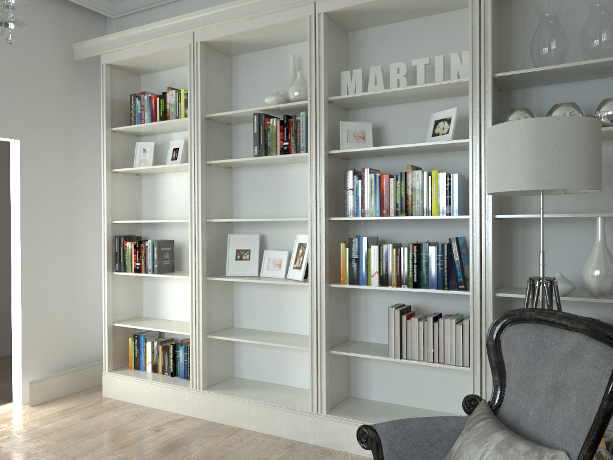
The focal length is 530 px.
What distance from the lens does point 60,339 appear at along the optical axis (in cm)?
430

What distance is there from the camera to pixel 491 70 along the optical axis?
8.92ft

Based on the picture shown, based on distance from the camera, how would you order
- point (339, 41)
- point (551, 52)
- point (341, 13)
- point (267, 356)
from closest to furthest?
point (551, 52)
point (341, 13)
point (339, 41)
point (267, 356)

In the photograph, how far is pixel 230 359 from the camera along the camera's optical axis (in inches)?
158

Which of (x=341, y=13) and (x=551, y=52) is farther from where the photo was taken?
(x=341, y=13)

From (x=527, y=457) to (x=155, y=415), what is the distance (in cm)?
284

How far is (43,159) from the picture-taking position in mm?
4174

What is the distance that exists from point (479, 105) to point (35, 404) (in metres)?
3.76

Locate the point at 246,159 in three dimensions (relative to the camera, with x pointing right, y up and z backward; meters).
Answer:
(-0.40, 0.48, -3.56)

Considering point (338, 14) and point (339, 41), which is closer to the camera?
point (338, 14)

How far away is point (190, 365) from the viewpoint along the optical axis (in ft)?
12.3

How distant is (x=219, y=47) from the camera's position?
12.5ft

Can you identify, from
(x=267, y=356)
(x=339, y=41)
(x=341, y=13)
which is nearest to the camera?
(x=341, y=13)

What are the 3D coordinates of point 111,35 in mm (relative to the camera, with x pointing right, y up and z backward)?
(-1487, 1482, -4038)

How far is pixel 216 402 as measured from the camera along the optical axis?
3631 millimetres

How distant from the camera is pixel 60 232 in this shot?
4303 mm

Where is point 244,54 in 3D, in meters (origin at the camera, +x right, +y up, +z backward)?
(-0.46, 1.31, -3.97)

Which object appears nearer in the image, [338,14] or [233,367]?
[338,14]

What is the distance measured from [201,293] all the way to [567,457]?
2.63m

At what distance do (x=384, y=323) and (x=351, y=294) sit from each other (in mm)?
292

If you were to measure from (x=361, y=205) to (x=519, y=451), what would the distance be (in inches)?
70.3

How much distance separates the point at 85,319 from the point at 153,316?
0.59m

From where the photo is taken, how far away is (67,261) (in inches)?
172
